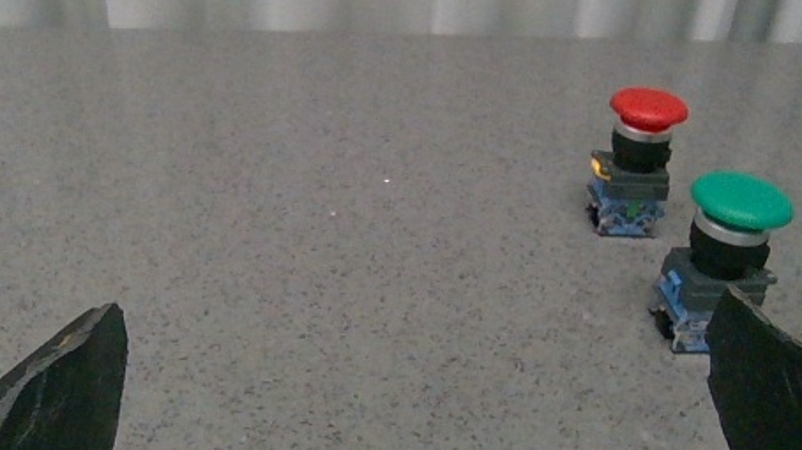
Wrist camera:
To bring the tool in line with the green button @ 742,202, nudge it right.
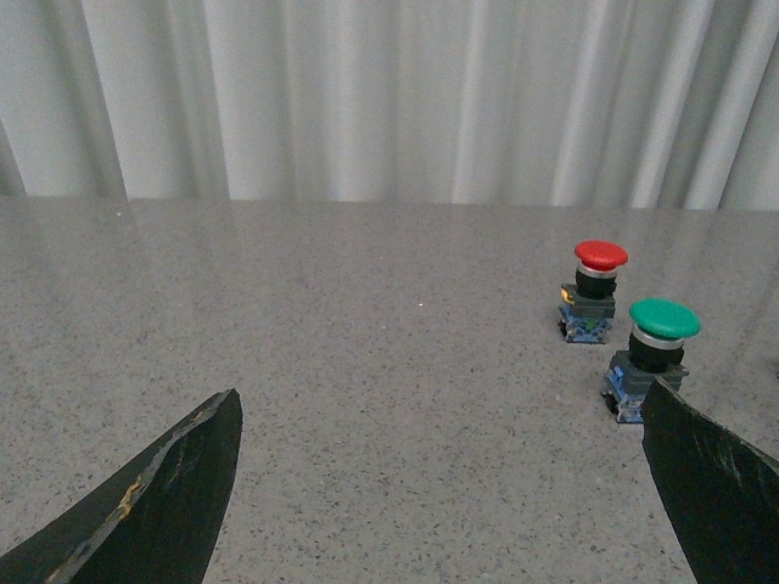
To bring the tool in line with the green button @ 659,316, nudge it right.
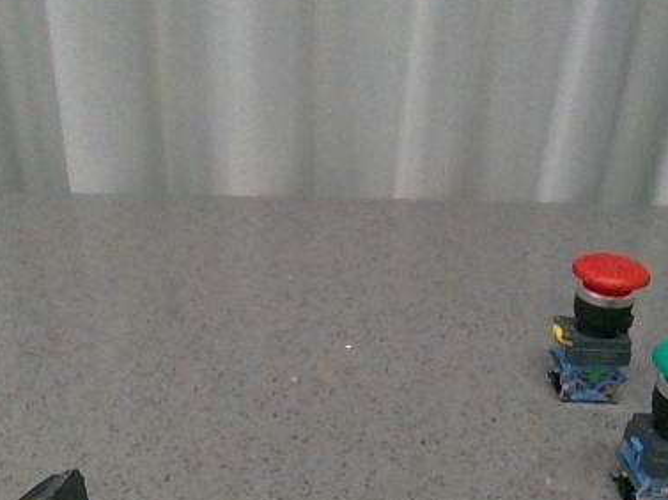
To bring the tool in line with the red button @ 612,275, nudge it right.
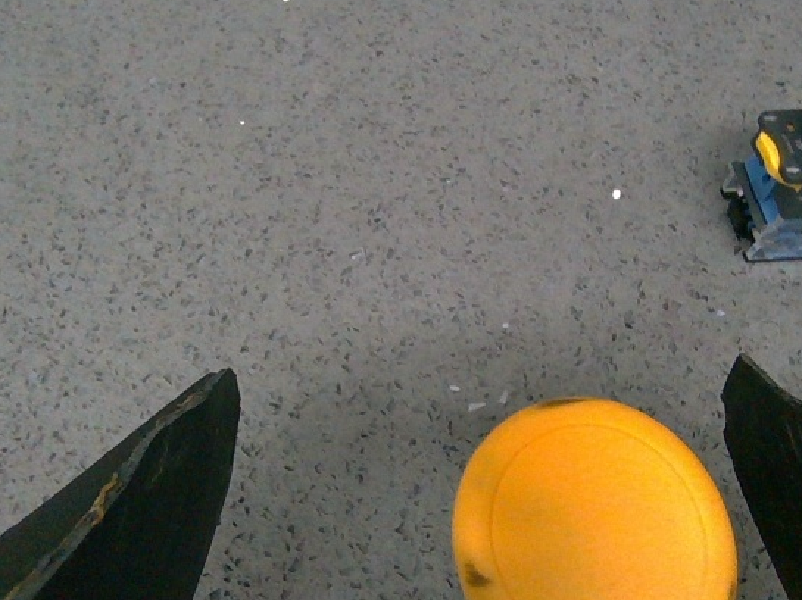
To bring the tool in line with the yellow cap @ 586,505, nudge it right.
